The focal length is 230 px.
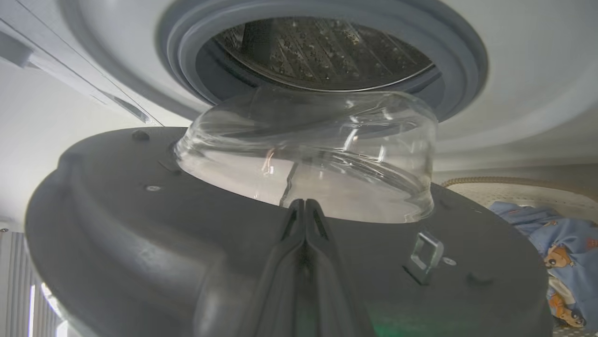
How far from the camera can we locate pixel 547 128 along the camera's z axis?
0.23m

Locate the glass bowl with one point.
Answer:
[308, 155]

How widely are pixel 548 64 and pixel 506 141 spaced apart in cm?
18.7

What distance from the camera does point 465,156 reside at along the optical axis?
0.40 metres

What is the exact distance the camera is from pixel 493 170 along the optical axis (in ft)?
1.39

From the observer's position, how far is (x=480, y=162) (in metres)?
0.41

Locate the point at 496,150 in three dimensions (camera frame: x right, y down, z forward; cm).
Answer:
(29.8, -2.9, 33.1)

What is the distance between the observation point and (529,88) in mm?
173

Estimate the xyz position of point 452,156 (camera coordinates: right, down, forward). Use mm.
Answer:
(294, -25, 427)

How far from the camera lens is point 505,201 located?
1.366ft

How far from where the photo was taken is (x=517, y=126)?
0.24m

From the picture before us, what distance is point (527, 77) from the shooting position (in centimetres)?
16.0
